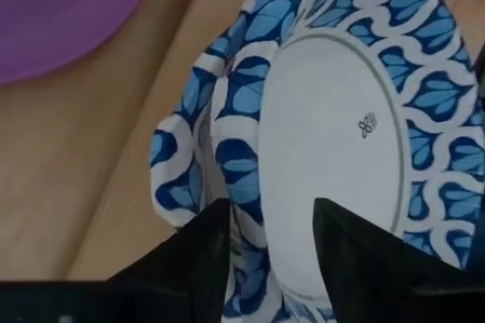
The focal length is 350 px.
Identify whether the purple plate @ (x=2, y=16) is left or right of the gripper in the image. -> Left
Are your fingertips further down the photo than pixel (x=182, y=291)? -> No
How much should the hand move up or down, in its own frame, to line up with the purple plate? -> Up by 6.1 cm
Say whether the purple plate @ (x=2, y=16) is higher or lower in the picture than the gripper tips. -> Higher
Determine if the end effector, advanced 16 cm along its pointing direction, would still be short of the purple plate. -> No
